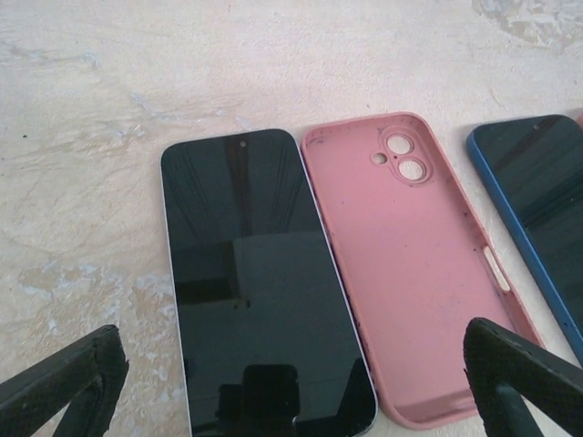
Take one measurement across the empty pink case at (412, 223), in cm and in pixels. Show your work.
Physical span ≈ 15.5 cm
Edge pixels: (379, 116), (473, 414)
Apparent span = √((473 − 379)² + (414 − 116)²) = 312 px
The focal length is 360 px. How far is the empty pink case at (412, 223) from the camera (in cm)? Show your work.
Depth = focal length × physical span / apparent span = 360 × 15.5 / 312 = 17.9 cm
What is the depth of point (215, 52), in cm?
23.4
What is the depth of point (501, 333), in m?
0.080
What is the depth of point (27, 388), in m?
0.062
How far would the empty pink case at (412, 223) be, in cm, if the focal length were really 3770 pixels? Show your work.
Depth = focal length × physical span / apparent span = 3770 × 15.5 / 312 = 187.3 cm
